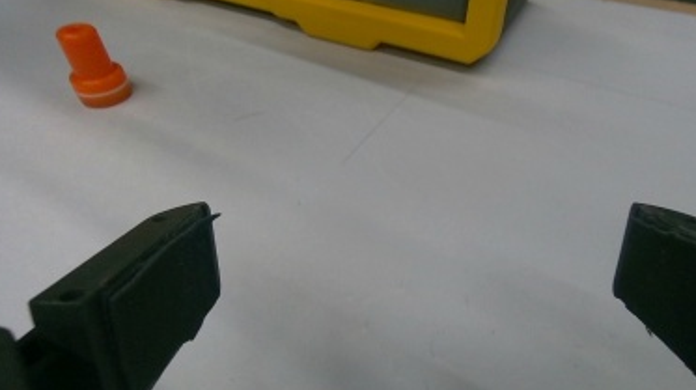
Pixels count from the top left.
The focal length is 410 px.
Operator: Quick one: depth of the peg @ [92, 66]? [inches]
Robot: 8.1 in
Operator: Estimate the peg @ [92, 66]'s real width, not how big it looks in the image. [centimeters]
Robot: 2.4 cm
